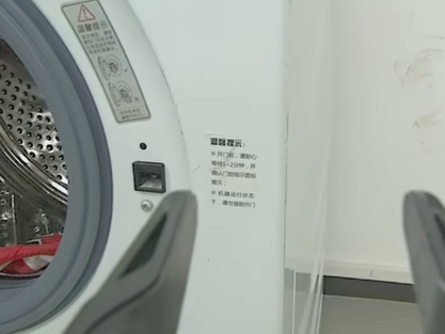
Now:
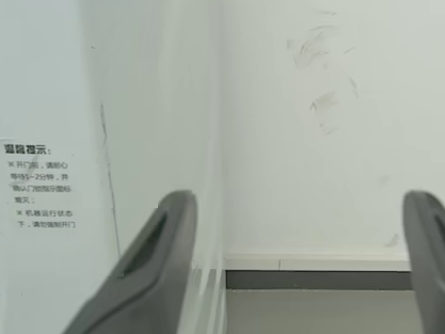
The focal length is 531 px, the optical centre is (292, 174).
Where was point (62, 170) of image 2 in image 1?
[251, 160]
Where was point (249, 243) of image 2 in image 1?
[348, 252]
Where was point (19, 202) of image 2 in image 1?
[215, 184]
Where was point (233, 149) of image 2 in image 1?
[337, 162]
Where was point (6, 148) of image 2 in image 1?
[212, 141]
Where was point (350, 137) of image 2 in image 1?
out of view
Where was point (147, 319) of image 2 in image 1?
on the gripper
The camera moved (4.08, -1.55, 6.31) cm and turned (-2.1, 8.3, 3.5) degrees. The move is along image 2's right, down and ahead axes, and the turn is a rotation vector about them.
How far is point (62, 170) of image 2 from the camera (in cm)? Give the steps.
In image 1: (251, 160)
Lens distortion: small
Without the rotation = (251, 160) rotated by (2.1, -8.3, -3.5) degrees = (171, 145)
Disparity in x = 171 - 62 = 109 px
Pixels from centre = 171 - 292 = -121 px
Depth = (focal length * move right - pixels from centre * move ahead) / disparity = (531 * 4.08 - (-121) * 6.31) / 109 = (2166.48 - (-763.51)) / 109 = 2929.99 / 109 = 26.9 cm
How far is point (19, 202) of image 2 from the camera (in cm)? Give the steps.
In image 1: (215, 184)
Lens distortion: small
Without the rotation = (215, 184) rotated by (2.1, -8.3, -3.5) degrees = (134, 172)
Disparity in x = 134 - 19 = 115 px
Pixels from centre = 134 - 292 = -158 px
Depth = (focal length * move right - pixels from centre * move ahead) / disparity = (531 * 4.08 - (-158) * 6.31) / 115 = (2166.48 - (-996.98)) / 115 = 3163.46 / 115 = 27.5 cm
